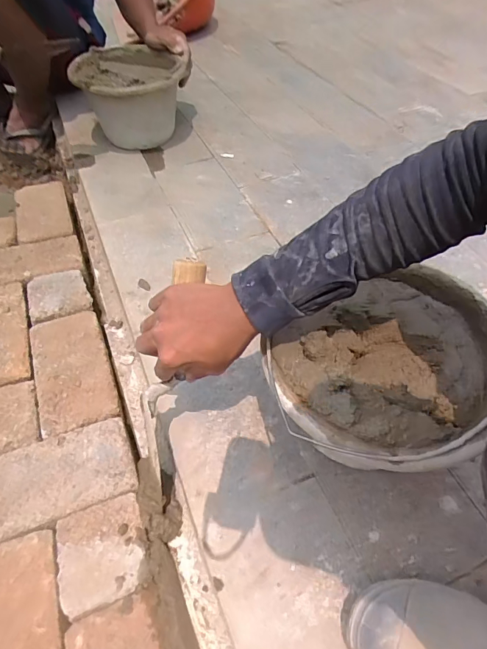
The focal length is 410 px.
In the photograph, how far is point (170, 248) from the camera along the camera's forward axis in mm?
765

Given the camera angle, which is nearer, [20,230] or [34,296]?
[34,296]

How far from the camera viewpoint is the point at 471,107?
44.15 inches

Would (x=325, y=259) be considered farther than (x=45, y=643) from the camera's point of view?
No

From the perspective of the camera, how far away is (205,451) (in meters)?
0.517

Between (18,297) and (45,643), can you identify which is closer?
(45,643)

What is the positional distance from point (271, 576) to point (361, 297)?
317 millimetres

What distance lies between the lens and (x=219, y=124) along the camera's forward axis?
1069 mm

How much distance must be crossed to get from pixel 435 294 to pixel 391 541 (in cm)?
28.2

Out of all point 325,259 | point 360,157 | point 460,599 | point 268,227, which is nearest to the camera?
point 325,259

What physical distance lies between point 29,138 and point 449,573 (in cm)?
132.7

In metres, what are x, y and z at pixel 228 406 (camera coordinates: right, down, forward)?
(-0.020, 0.111, 0.556)

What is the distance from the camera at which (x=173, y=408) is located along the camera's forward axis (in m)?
0.554

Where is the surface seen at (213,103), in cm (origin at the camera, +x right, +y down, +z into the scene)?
(-8.4, -62.0, 115.2)

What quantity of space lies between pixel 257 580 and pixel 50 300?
1.691 ft

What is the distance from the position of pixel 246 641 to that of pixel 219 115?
111.4 cm

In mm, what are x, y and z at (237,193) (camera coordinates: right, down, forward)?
(-12, -278, 875)

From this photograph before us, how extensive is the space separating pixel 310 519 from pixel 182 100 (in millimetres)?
1116

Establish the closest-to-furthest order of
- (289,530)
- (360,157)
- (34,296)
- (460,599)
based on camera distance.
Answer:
(460,599) → (289,530) → (34,296) → (360,157)

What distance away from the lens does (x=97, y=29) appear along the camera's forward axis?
1131 millimetres

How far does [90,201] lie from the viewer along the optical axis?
875 mm

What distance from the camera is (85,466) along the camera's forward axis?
1.648ft

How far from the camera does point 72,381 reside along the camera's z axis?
0.582 meters
